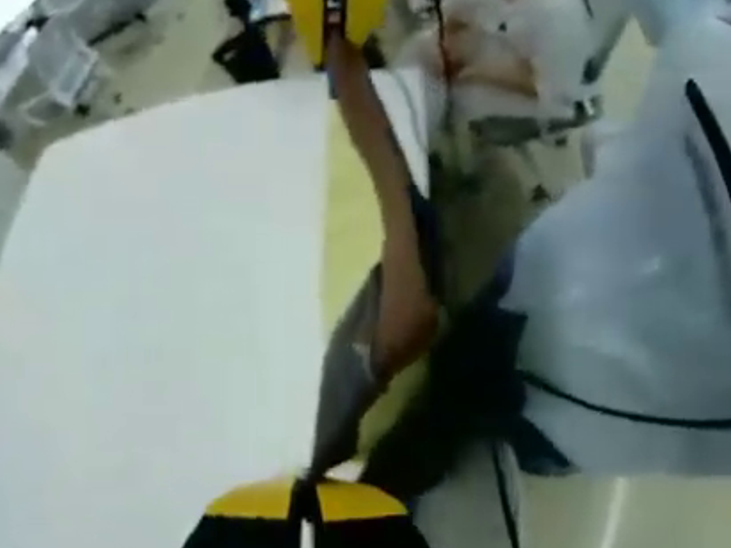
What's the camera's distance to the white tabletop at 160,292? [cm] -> It's about 59.4 cm away.
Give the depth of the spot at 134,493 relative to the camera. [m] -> I'd estimate 0.460 m.
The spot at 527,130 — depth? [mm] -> Roughly 1013 mm.
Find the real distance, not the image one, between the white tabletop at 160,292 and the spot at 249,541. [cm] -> That's roughly 62.9 cm.
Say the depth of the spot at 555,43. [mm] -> Somewhere near 682 mm.
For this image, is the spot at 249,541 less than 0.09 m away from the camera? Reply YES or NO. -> YES
